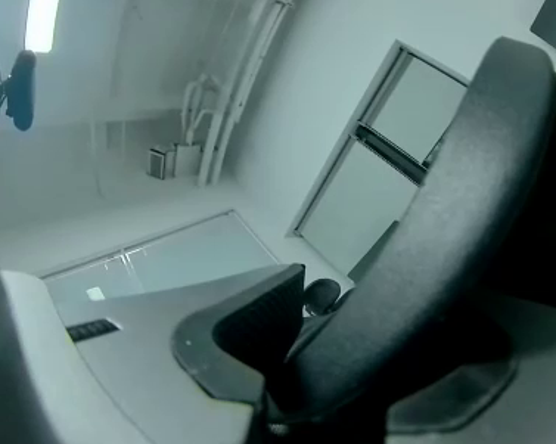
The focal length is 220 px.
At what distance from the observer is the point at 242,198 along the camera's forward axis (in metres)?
2.685

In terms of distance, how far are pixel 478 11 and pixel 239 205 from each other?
2774 millimetres

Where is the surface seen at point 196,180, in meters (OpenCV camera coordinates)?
(-0.949, -0.442, 2.640)

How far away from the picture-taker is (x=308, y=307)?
1222 mm

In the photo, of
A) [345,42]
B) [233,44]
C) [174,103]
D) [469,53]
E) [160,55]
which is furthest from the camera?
[174,103]

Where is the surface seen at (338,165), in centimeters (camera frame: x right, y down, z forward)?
(51.9, -48.2, 187.3)

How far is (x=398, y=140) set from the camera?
145.0 centimetres

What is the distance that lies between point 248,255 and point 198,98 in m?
1.578

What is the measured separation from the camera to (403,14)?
896 millimetres

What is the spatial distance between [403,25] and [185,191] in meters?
2.565

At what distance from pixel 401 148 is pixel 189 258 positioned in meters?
2.020

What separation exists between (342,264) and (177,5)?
294.4 centimetres

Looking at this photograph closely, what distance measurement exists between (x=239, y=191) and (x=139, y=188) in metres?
1.087

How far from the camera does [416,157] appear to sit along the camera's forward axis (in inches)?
55.25

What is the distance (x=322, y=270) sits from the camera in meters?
2.329

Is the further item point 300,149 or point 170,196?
point 170,196

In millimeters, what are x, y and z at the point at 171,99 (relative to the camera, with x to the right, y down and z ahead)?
(-1266, -1268, 2284)

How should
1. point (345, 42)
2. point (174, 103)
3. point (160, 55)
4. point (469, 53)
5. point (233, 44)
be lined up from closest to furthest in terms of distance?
point (469, 53), point (345, 42), point (233, 44), point (160, 55), point (174, 103)

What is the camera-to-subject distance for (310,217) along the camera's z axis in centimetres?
233.2

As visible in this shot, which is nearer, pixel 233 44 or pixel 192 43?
pixel 233 44

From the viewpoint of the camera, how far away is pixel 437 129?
1.211 metres

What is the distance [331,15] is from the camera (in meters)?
1.253

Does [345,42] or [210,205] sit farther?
[210,205]
